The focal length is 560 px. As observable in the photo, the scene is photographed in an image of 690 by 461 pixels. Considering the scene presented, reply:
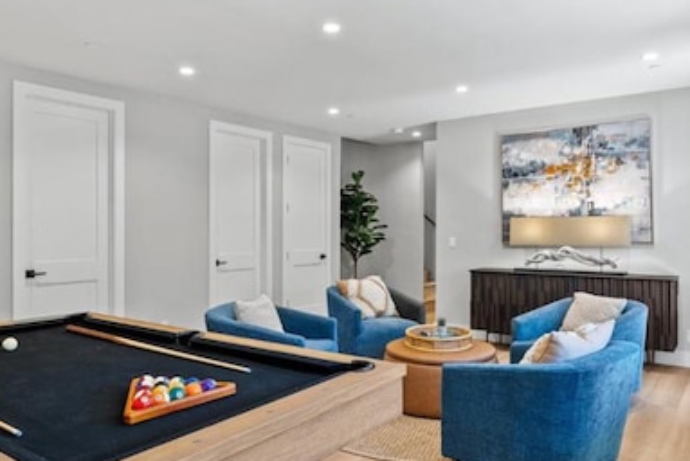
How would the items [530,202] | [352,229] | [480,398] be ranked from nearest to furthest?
1. [480,398]
2. [530,202]
3. [352,229]

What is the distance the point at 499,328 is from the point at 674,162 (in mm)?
2194

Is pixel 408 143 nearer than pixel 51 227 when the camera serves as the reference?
No

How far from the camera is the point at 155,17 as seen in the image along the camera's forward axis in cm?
326

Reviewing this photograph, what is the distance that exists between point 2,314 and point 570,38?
4.39 meters

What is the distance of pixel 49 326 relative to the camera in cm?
286

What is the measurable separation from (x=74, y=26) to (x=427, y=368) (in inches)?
117

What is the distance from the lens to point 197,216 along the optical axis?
216 inches

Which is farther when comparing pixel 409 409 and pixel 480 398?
pixel 409 409

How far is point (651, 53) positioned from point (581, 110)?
5.08ft

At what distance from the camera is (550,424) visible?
2.33 meters

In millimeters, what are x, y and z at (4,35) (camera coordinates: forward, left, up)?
(3569, 2122, 1221)

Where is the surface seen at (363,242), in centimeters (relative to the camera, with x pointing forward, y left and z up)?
(792, -27, -17)

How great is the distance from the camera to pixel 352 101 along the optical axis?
17.4 ft

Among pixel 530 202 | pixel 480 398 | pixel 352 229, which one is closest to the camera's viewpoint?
pixel 480 398

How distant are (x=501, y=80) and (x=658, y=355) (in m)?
2.87

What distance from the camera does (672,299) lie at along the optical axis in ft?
15.1

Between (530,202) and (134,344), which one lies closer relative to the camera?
(134,344)

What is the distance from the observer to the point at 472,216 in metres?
6.08

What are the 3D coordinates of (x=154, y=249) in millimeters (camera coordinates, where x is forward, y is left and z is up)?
(5120, 1725, -172)

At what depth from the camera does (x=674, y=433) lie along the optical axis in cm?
328

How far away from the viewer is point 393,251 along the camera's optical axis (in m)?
8.54

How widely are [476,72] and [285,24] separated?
66.7 inches
